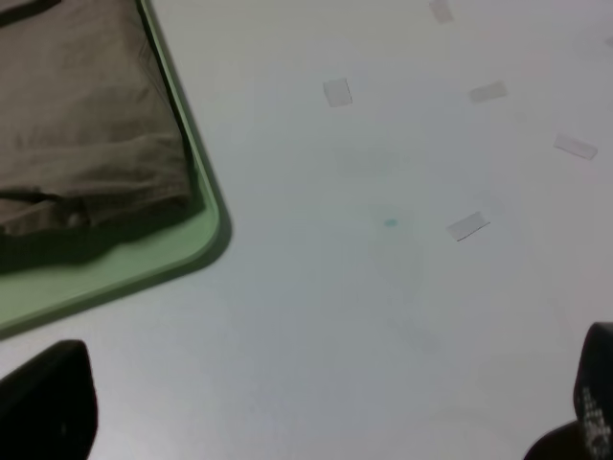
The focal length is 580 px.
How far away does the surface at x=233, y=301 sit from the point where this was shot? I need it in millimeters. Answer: 379 millimeters
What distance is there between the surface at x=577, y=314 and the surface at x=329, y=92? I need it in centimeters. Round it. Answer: 24 centimeters
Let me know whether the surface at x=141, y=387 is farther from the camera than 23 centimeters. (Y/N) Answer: Y
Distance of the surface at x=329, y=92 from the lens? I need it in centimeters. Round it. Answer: 47 centimeters
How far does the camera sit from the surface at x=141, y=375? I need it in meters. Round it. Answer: 0.36 meters
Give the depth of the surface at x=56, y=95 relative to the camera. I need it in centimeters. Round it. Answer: 42 centimeters
